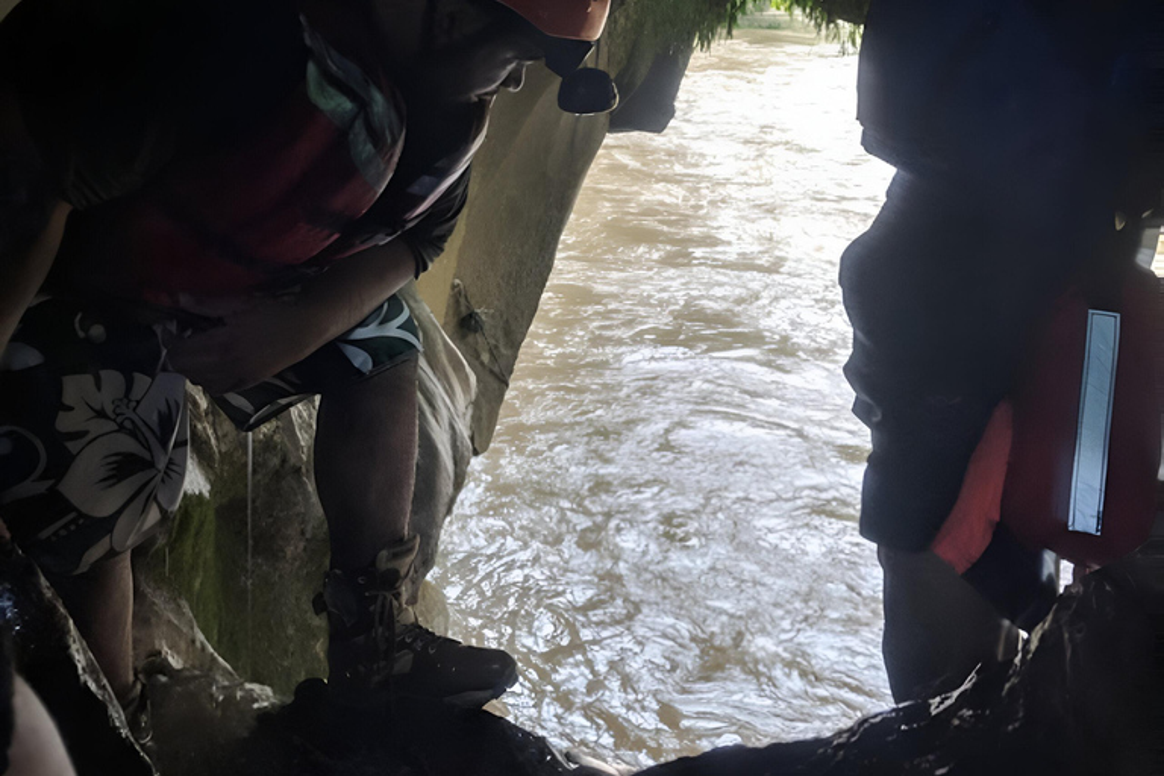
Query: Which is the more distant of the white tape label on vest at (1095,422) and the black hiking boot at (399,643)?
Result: black hiking boot
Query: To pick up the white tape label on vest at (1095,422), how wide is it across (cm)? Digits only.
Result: 4.0
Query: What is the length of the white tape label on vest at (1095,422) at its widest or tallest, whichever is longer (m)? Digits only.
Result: 0.291
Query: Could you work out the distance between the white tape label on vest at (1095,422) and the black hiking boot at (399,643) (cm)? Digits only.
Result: 117.9
